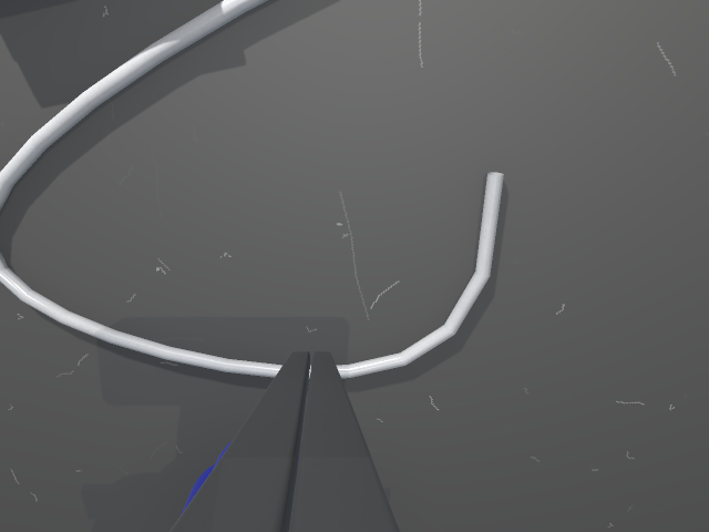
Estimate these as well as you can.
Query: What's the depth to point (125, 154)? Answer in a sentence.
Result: Point (125, 154) is at a depth of 169mm.
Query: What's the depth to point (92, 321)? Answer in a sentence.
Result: Point (92, 321) is at a depth of 193mm.
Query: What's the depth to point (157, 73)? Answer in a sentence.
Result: Point (157, 73) is at a depth of 158mm.
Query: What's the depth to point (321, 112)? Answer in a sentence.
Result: Point (321, 112) is at a depth of 161mm.
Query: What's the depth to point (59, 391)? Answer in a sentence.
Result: Point (59, 391) is at a depth of 211mm.
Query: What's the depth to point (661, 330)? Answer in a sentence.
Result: Point (661, 330) is at a depth of 188mm.
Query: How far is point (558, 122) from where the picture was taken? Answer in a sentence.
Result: Measured from the camera, point (558, 122) is 159mm away.
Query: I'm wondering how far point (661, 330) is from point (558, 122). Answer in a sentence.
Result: distance from point (558, 122) to point (661, 330) is roughly 95mm
